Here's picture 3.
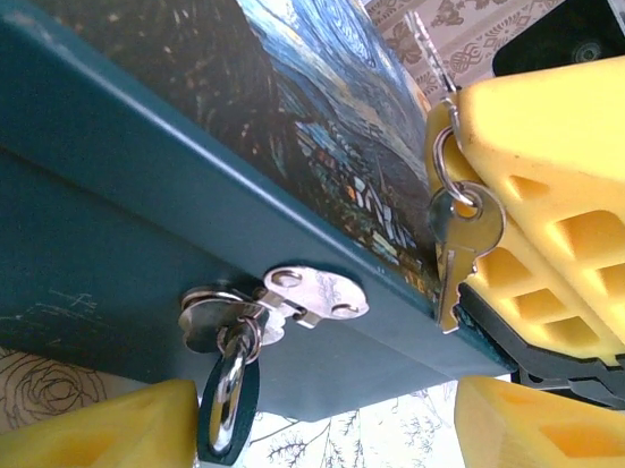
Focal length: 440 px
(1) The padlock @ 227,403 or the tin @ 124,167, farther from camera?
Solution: I think the padlock.
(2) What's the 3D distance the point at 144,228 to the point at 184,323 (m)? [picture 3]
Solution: Roughly 0.024 meters in a straight line.
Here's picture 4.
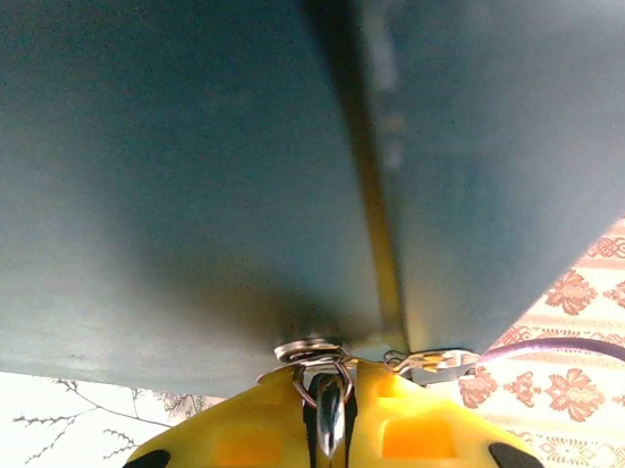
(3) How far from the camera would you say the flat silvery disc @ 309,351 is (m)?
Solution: Somewhere near 0.084 meters.
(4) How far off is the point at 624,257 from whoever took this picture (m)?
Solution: Roughly 0.625 meters.
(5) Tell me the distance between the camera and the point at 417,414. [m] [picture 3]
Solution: 0.223 meters or so.
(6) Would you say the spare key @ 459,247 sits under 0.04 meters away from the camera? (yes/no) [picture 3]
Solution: no
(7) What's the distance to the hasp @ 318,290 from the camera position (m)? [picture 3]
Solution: Looks like 0.075 meters.
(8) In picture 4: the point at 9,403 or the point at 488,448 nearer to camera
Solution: Pretty sure it's the point at 488,448.
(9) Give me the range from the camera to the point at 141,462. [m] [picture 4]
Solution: It's about 0.061 meters away.
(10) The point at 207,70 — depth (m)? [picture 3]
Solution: The depth is 0.064 meters.
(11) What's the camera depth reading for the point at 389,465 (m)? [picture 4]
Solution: The point at 389,465 sits about 0.059 meters away.
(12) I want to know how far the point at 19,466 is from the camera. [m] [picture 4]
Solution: 0.104 meters.
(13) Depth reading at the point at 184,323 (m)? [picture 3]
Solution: 0.084 meters.
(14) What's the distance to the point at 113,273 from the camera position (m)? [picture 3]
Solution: Around 0.077 meters.
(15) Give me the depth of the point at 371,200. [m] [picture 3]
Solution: About 0.088 meters.
